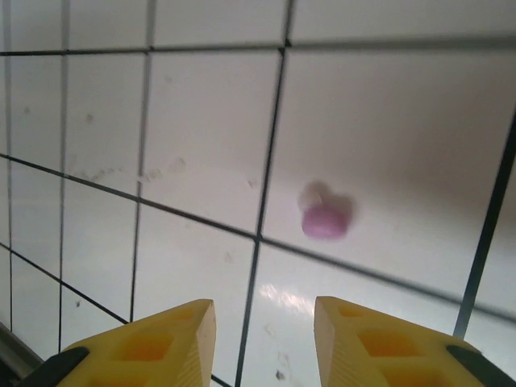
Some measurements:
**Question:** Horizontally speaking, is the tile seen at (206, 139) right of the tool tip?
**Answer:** no

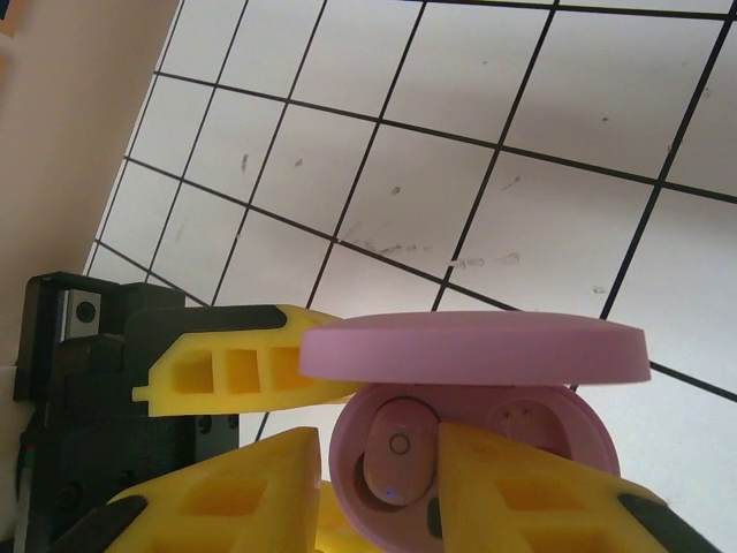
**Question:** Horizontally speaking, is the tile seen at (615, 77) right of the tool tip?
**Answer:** yes

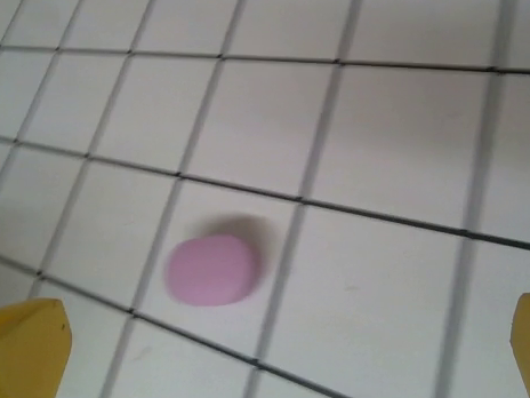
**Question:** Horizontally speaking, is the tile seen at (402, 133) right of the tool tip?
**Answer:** yes

